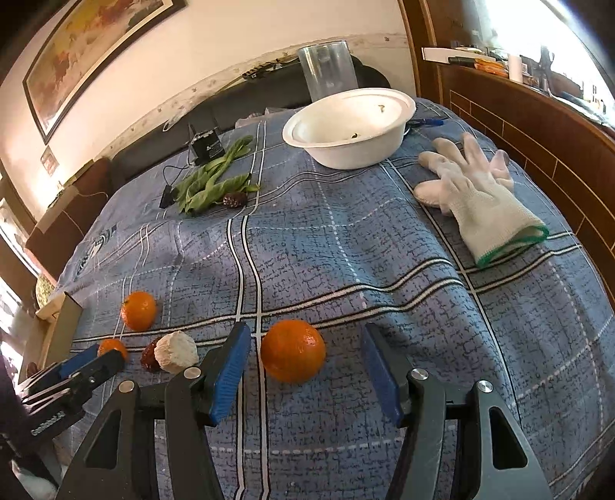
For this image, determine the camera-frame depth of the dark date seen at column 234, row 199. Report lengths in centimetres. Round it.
roughly 24 cm
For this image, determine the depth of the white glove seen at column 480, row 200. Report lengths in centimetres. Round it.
roughly 13 cm
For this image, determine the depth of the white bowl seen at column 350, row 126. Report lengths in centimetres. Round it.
roughly 26 cm
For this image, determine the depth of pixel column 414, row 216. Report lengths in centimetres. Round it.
roughly 15 cm
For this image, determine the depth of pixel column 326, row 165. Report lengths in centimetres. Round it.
roughly 23 cm
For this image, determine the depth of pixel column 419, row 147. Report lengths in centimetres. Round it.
roughly 23 cm
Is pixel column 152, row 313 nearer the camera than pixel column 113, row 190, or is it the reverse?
pixel column 152, row 313
